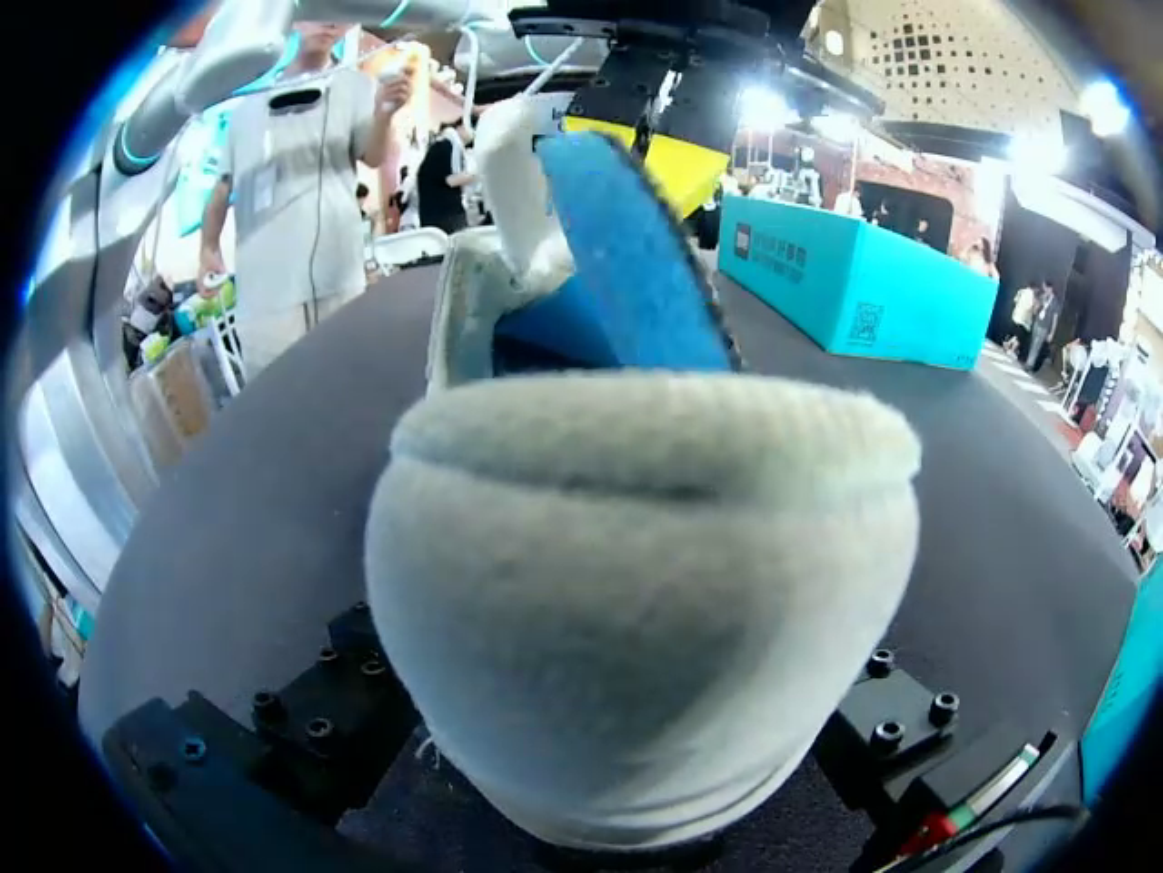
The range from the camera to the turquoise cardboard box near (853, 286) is 28 cm.
